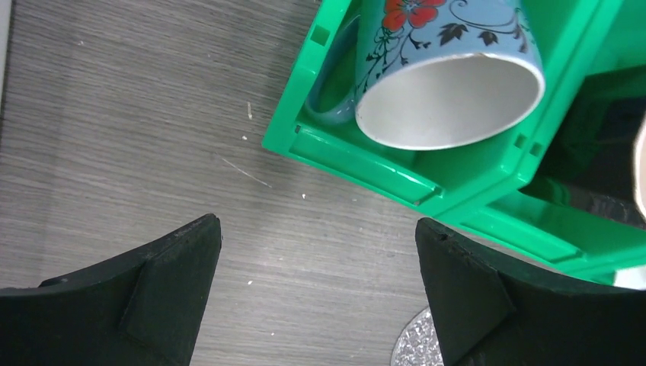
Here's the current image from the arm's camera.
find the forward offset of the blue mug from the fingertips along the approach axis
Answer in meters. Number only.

0.036

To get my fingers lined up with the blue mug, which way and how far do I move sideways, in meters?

right 0.044

